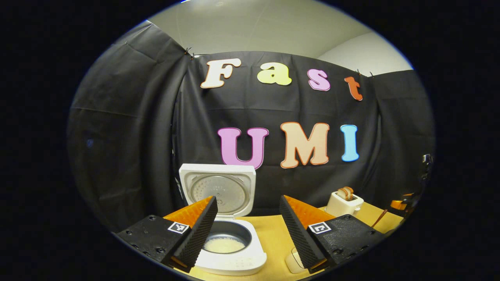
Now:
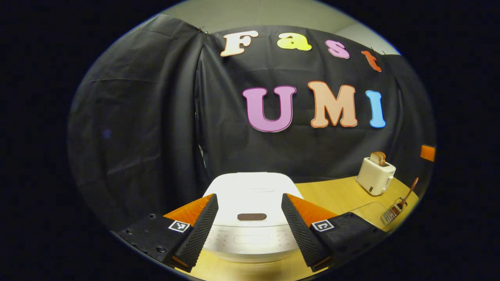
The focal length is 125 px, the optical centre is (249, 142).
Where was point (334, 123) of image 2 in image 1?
[304, 163]
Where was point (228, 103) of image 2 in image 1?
[203, 140]
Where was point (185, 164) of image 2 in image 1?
[163, 196]
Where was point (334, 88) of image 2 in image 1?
[307, 127]
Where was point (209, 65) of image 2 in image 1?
[189, 97]
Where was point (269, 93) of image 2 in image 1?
[243, 135]
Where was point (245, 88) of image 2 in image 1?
[220, 126]
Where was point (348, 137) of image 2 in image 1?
[318, 173]
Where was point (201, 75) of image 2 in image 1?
[179, 110]
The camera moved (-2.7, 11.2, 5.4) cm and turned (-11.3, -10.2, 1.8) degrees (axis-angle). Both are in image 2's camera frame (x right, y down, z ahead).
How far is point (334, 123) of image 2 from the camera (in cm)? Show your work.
Same point in image 1: (304, 163)
Lens distortion: too large to triangulate
Depth by eye ≈ 57.4 cm
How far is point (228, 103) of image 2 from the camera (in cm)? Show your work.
Same point in image 1: (203, 140)
Lens distortion: too large to triangulate
Depth by eye ≈ 69.6 cm
